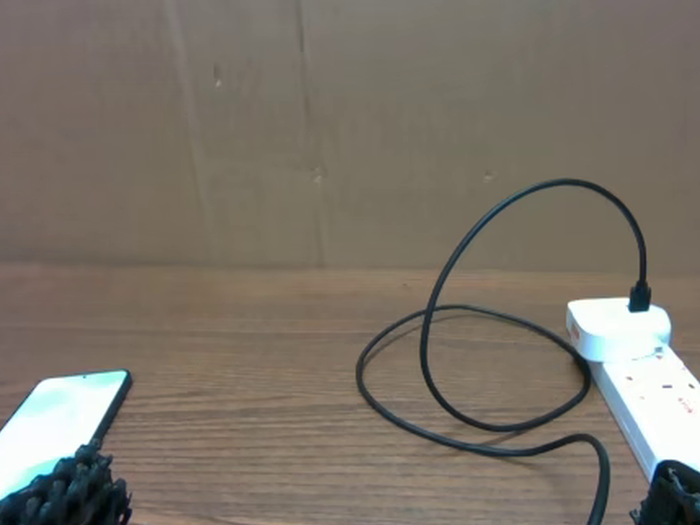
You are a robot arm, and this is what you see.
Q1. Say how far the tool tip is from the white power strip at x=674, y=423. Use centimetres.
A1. Approximately 30.5 cm.

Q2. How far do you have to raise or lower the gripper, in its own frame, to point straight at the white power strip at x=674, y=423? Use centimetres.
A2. Go 14.5 cm down.

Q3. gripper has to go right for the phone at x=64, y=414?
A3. no

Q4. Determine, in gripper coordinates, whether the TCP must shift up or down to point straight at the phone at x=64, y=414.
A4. It's down in the gripper's frame.

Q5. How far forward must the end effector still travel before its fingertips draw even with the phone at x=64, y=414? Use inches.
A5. About 9.7 in along the axis.

